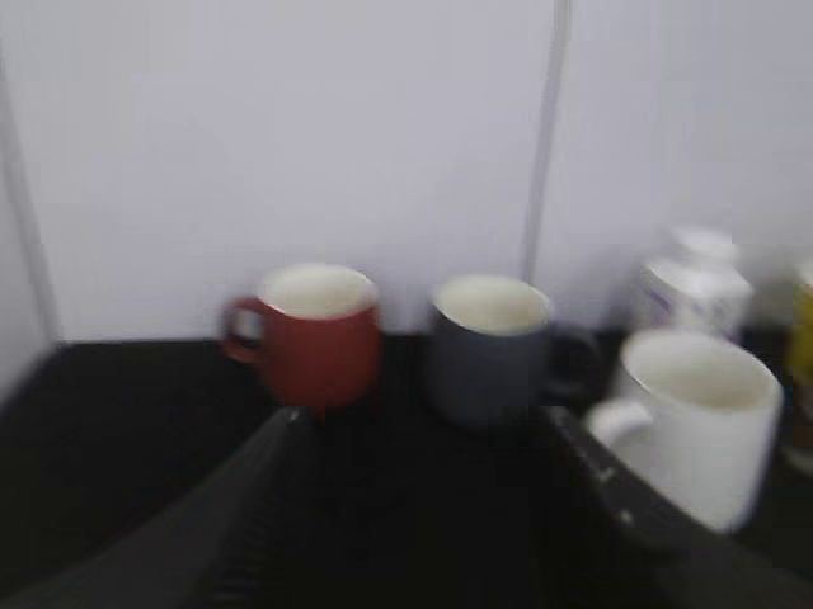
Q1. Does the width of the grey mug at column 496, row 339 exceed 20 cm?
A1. no

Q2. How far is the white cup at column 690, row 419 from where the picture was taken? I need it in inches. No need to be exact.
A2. 12

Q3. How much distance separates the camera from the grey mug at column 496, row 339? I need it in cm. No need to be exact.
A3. 40

